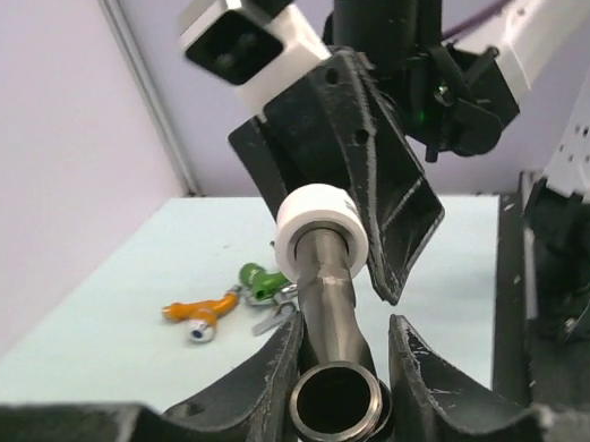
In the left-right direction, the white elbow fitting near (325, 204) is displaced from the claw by 1.0 centimetres to the left.
